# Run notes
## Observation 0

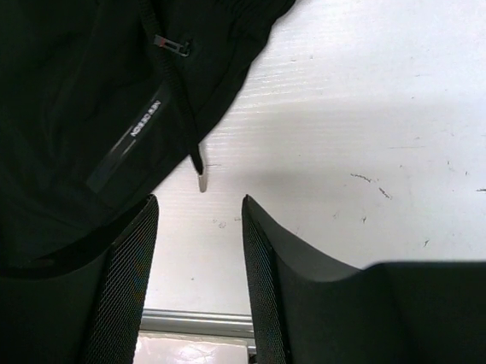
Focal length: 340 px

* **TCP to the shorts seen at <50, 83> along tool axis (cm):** 12.6
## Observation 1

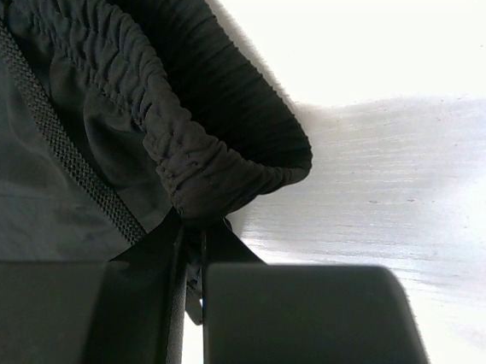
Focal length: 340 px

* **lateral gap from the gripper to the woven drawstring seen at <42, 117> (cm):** left: 7.7
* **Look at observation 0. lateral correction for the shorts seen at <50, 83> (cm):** left: 11.8
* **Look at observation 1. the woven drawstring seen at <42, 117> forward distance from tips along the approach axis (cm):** 3.8
